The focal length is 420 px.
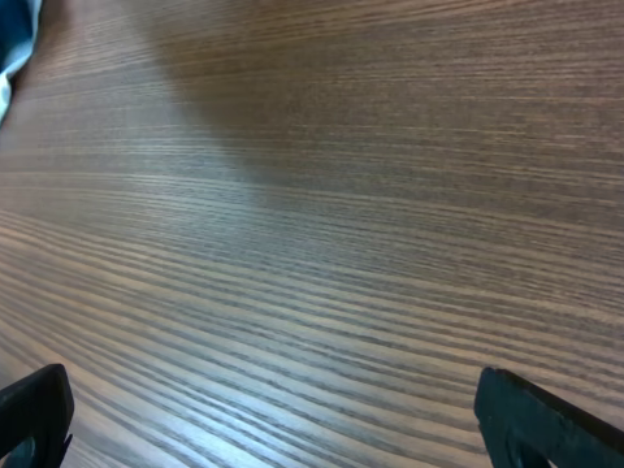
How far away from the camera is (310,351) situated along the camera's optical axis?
0.21m

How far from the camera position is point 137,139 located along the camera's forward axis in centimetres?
28.3

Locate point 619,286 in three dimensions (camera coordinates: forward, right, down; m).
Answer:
(0.154, 0.107, 0.018)

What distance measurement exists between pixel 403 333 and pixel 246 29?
191 mm

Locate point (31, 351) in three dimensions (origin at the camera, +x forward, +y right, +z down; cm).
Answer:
(31.9, -22.3, 9.4)

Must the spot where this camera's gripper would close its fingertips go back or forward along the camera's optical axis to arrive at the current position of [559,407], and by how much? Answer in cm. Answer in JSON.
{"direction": "back", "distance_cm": 1.9}

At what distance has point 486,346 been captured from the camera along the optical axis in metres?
0.17

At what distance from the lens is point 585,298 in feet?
0.52

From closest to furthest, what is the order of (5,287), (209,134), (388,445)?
1. (388,445)
2. (209,134)
3. (5,287)

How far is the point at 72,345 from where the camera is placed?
29.5 cm

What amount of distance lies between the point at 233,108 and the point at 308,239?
9.4 cm

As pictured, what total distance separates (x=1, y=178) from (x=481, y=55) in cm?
40.5

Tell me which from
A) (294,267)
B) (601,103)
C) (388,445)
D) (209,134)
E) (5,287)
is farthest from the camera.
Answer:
(5,287)

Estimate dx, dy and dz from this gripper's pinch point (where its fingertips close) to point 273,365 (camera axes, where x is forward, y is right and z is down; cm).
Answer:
(12.1, -1.3, 3.3)

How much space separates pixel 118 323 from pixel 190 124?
0.460ft

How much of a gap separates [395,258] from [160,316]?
152 millimetres

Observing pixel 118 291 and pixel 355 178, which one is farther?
pixel 118 291

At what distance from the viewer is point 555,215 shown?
0.17 m

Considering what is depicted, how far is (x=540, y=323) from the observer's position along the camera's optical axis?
164mm

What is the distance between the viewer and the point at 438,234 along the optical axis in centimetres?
18.4

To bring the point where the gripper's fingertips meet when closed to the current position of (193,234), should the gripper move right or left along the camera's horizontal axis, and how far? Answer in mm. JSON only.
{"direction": "left", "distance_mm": 65}

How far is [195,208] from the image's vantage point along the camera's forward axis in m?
0.25

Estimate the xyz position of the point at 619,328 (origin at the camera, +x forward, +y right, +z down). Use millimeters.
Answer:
(153, 106, 33)

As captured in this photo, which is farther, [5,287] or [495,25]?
[5,287]

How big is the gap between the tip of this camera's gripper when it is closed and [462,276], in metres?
0.11

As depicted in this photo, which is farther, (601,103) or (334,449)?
(334,449)

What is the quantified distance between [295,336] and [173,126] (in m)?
0.15
